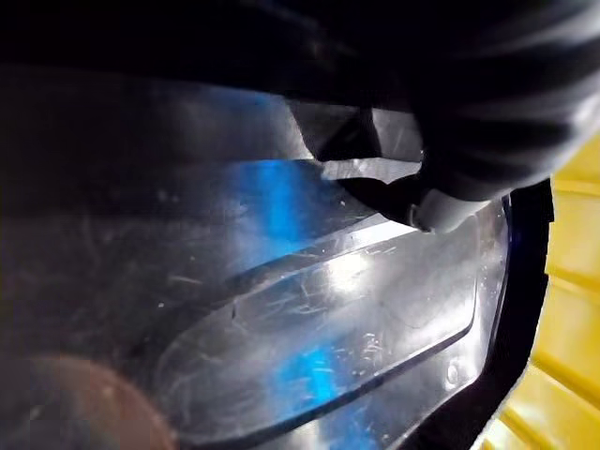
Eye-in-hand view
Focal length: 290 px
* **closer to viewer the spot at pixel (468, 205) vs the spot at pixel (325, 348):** spot at pixel (468, 205)
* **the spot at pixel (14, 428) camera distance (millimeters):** 66
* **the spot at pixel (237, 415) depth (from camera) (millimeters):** 101
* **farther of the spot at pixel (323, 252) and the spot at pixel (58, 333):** spot at pixel (323, 252)
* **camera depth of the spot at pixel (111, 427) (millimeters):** 77
